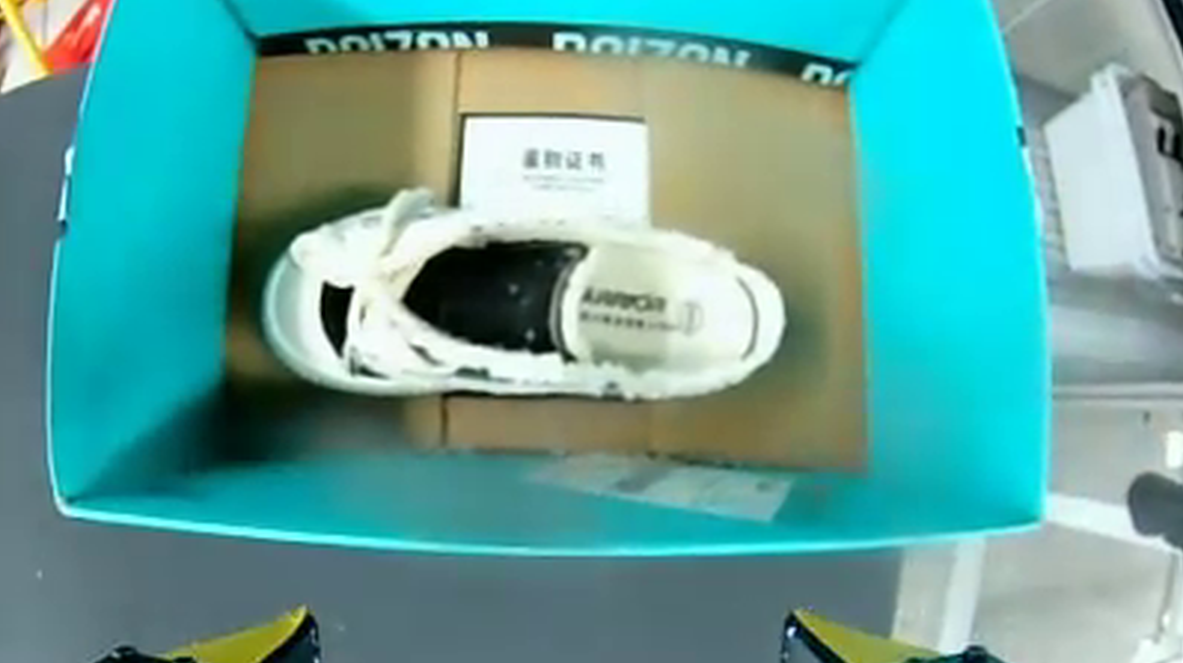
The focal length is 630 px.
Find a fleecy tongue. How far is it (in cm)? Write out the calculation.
Location: (634, 307)
Edge pixels: (560, 309), (753, 309)
Span in pixels = 753 - 560 = 193 px
Physical span ~ 9.6 cm
Depth = focal length * physical span / span in pixels = 630 * 9.6 / 193 = 31.3 cm
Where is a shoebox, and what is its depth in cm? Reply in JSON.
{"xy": [292, 72], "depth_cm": 33.5}
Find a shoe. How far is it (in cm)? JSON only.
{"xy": [411, 295], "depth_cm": 28.5}
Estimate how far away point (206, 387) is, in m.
0.318
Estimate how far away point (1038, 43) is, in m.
0.414
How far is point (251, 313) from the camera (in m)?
0.339
